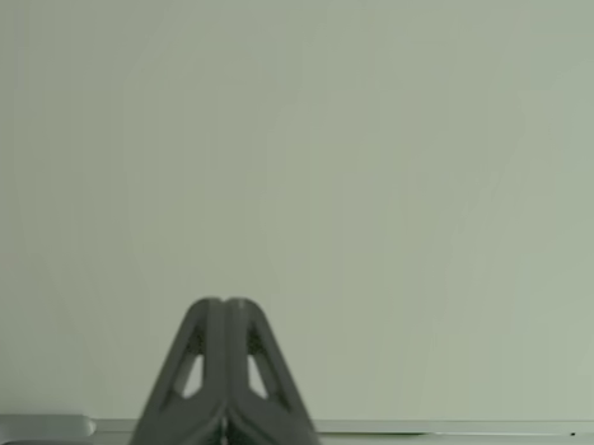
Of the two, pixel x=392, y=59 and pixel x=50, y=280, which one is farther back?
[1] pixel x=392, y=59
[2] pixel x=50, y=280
2
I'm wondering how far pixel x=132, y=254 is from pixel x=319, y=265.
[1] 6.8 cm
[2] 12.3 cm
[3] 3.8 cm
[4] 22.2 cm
4
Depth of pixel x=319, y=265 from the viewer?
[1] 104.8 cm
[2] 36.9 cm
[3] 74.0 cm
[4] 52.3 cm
3
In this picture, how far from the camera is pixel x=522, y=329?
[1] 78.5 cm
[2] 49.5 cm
1
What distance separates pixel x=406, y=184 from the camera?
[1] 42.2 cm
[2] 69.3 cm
2
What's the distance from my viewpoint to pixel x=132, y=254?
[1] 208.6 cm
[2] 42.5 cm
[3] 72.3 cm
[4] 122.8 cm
3
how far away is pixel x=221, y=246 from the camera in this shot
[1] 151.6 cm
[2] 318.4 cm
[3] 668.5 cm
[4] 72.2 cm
4
